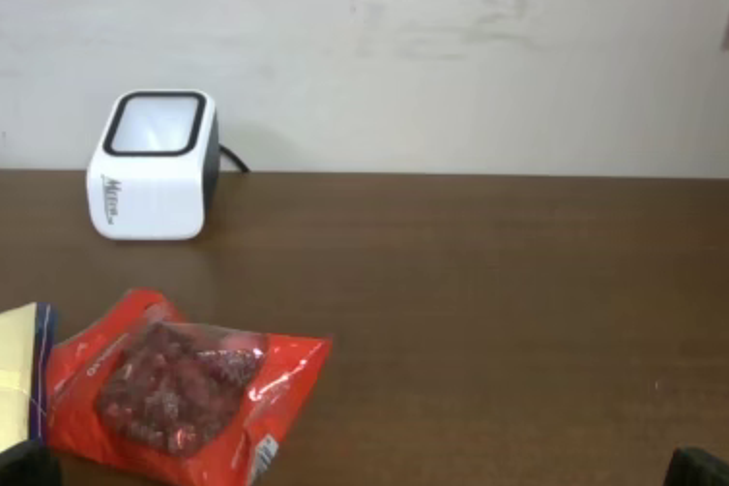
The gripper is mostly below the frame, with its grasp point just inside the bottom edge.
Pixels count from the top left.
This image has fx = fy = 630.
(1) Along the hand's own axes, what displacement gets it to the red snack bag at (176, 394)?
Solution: 8.6 cm left, 11.3 cm down and 16.5 cm forward
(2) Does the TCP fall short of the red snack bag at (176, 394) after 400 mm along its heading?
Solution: no
